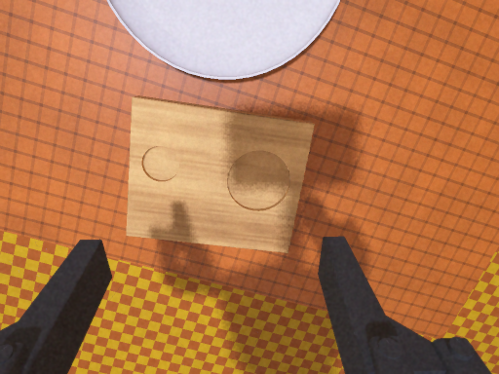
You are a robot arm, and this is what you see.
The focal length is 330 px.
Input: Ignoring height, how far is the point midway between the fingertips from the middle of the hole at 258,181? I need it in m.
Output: Approx. 0.023 meters
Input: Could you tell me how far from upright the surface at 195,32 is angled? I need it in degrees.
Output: Approx. 90 deg
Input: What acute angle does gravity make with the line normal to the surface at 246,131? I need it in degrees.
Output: Approx. 0 deg
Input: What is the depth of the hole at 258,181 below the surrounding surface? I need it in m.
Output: Approx. 0.004 meters
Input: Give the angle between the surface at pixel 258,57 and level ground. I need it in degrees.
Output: Approx. 21 deg
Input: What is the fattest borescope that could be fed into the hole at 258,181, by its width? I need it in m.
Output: Approx. 0.038 meters
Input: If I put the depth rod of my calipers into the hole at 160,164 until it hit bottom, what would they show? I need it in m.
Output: Approx. 0.003 meters
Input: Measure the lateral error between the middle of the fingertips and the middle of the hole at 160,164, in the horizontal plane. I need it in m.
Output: Approx. 0.036 meters
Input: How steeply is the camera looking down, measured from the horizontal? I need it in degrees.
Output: Approx. 72 deg
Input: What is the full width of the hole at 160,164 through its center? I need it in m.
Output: Approx. 0.022 meters
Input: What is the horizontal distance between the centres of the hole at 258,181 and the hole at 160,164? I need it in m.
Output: Approx. 0.059 meters
